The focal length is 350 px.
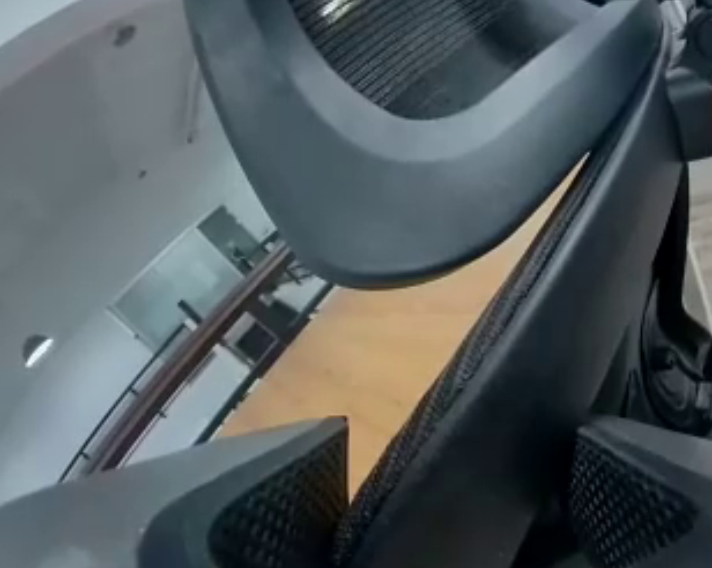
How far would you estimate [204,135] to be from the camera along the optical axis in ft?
17.950

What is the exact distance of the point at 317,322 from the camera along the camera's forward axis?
48.59 inches

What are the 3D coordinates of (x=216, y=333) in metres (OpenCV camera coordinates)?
(-0.515, 0.184, 1.302)

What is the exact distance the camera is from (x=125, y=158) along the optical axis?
4231mm

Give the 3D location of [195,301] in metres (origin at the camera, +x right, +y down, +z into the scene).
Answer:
(-2.889, 0.333, 6.320)

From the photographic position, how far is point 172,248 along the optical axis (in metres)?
6.315

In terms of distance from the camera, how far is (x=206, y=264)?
6.469 metres

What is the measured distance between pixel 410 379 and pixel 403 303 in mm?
281

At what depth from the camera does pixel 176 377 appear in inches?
47.15

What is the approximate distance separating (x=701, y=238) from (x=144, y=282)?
285.75 inches

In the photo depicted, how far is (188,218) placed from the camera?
20.625 feet

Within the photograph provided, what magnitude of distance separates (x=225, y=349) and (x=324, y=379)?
18.230ft

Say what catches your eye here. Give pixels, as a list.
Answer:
- headrest [398, 5]

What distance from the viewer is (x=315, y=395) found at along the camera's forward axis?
81.8 centimetres

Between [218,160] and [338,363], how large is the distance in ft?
20.230
